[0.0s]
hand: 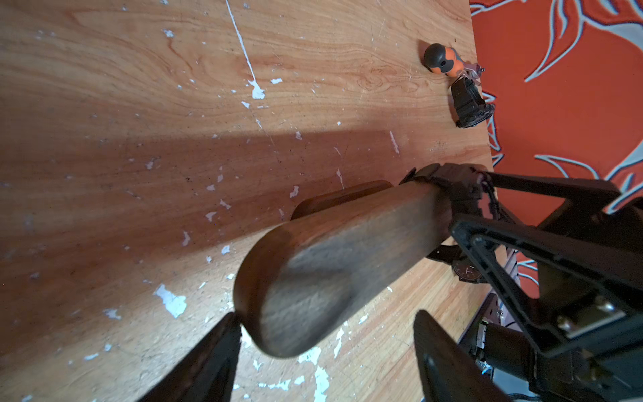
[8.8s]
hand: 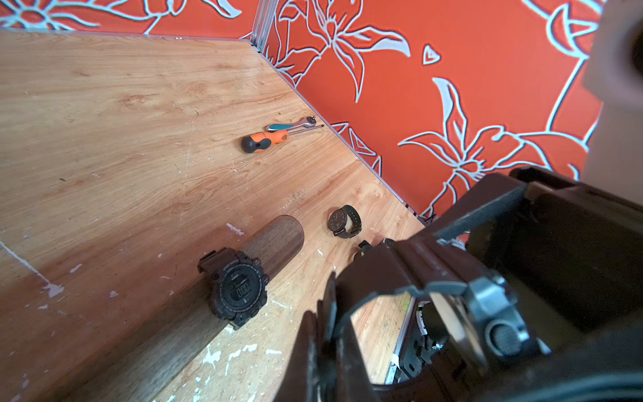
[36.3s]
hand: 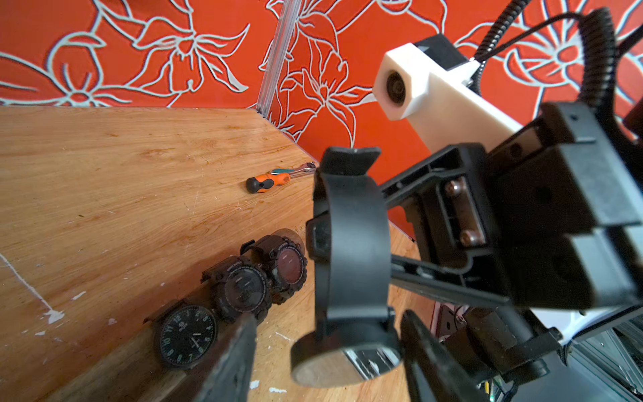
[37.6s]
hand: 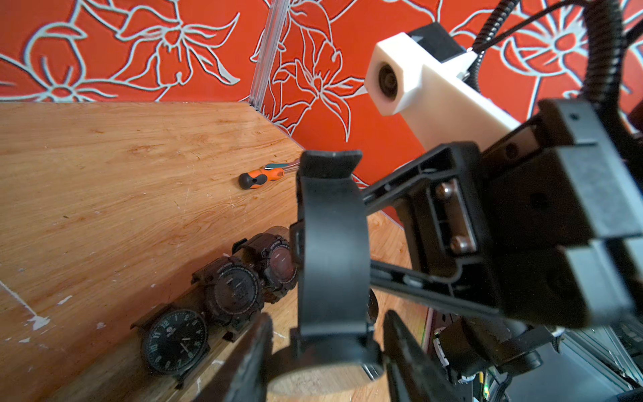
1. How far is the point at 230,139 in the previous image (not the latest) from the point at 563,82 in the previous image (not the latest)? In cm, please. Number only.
74.8
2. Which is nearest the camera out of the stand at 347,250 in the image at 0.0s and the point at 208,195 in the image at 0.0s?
stand at 347,250 in the image at 0.0s
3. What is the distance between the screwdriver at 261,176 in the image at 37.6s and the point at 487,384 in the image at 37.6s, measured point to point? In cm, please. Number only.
41.1
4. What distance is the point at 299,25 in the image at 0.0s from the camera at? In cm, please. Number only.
19.8
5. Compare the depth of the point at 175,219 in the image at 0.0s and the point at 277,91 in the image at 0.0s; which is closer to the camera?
point at 175,219 in the image at 0.0s
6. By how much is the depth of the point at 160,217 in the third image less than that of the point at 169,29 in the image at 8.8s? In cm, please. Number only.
18.4
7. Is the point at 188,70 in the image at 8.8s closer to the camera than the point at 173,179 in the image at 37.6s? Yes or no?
no
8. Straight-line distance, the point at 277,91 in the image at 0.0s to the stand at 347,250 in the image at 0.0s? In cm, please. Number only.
13.8
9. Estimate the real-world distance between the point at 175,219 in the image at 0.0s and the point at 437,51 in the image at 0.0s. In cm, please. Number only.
36.7
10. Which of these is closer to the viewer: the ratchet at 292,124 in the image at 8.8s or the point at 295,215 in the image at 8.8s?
point at 295,215 in the image at 8.8s
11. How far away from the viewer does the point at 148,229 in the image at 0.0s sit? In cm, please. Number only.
12.3
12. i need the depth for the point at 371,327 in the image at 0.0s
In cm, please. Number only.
22.9
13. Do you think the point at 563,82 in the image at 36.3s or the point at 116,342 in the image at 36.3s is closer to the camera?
point at 116,342 in the image at 36.3s
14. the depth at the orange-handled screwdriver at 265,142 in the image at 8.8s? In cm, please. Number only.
42.1
